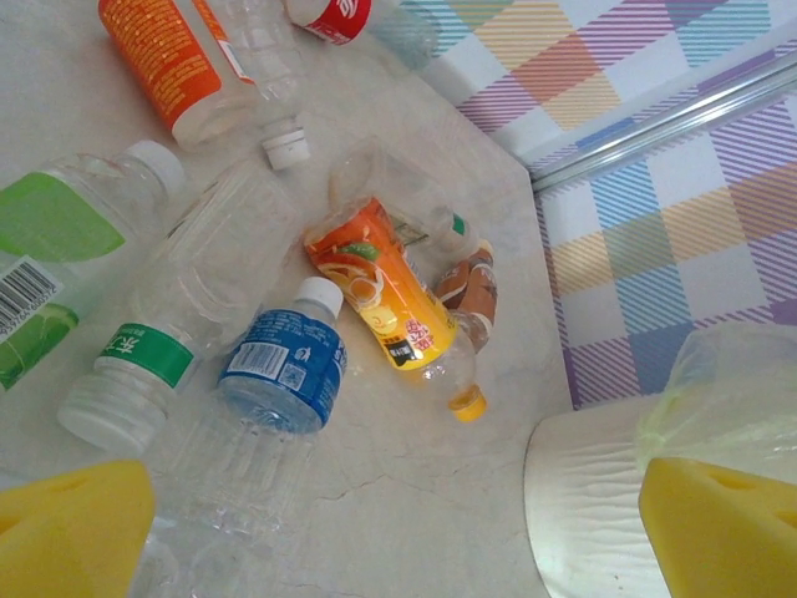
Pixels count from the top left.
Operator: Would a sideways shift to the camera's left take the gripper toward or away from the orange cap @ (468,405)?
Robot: away from
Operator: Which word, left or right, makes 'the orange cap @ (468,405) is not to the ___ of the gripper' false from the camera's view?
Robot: right
